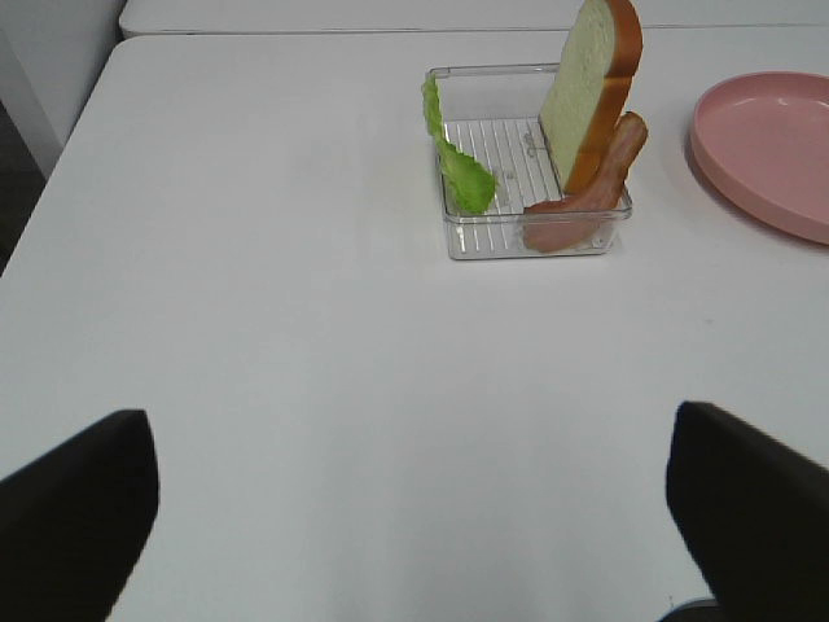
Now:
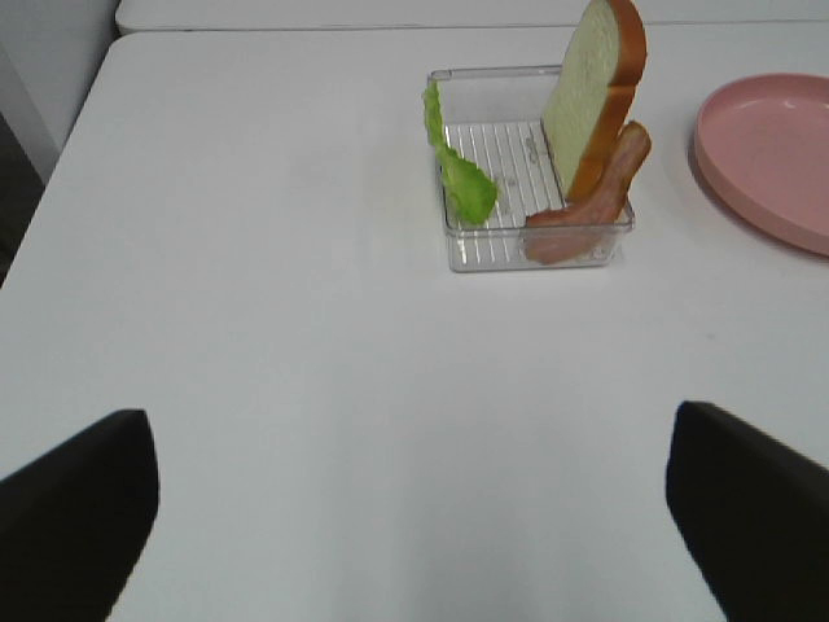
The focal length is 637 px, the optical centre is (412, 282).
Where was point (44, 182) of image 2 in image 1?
[45, 176]
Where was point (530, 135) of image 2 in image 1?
[528, 131]
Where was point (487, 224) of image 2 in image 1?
[486, 213]
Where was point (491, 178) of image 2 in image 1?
[490, 171]
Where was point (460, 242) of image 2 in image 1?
[459, 230]
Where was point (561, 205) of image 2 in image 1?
[559, 197]
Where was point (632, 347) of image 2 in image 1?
[632, 333]
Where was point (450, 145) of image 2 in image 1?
[449, 140]
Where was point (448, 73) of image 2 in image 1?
[447, 70]
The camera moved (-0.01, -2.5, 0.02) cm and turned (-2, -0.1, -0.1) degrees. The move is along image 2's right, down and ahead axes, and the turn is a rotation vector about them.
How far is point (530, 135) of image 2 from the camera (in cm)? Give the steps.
In image 1: (528, 131)
Lens distortion: small
Corrected for the turn = (528, 131) rotated by (2, 0.1, 0.1) degrees = (530, 107)
Parallax in y = 107 − 135 = -28 px
Pixels from centre = 107 − 282 = -175 px
Depth = (focal length × move down − pixels from centre × move ahead) / parallax = (637 × (-2.5) − (-175) × 0.02) / (-28) = (-1592.5 − (-3.5)) / (-28) = -1589 / (-28) = 56.8 cm
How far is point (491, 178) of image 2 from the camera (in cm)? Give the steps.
In image 1: (490, 171)
Lens distortion: small
Corrected for the turn = (490, 171) rotated by (2, 0.1, 0.1) degrees = (492, 148)
Parallax in y = 148 − 178 = -30 px
Pixels from centre = 148 − 282 = -134 px
Depth = (focal length × move down − pixels from centre × move ahead) / parallax = (637 × (-2.5) − (-134) × 0.02) / (-30) = (-1592.5 − (-2.68)) / (-30) = -1589.82 / (-30) = 53.0 cm
